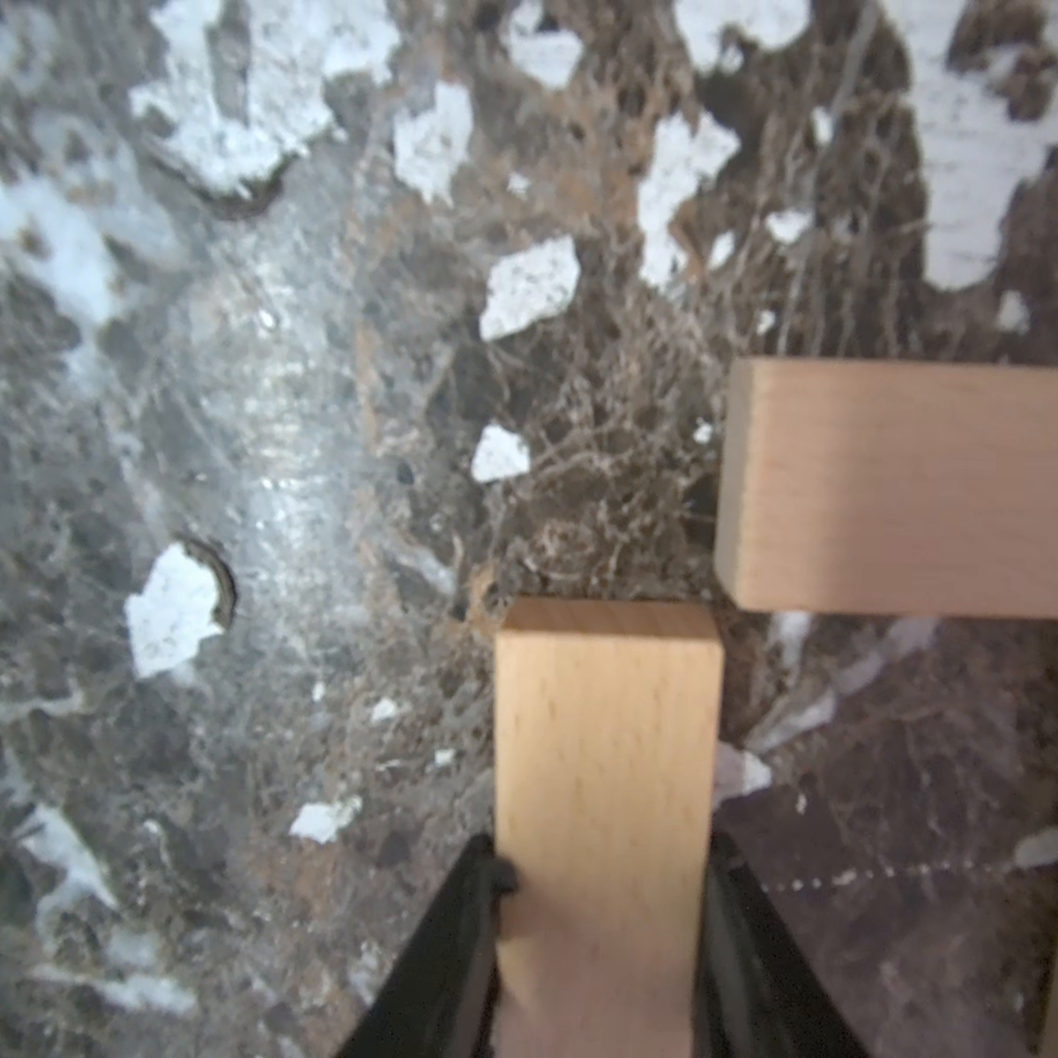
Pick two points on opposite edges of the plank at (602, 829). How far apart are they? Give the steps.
Real size ≈ 2.9 cm
Edge pixels: (495, 828), (708, 830)
Size in the image = sqrt((708 - 495)^2 + (830 - 828)^2) = 213 px
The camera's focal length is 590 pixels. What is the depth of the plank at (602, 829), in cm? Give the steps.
Depth = focal length * real size / size in the image = 590 * 2.9 / 213 = 8.0 cm
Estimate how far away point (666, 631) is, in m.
0.08
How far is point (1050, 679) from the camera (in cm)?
9.4
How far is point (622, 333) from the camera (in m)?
0.08
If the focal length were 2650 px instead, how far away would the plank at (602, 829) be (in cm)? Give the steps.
Depth = focal length * real size / size in the image = 2650 * 2.9 / 213 = 36.1 cm
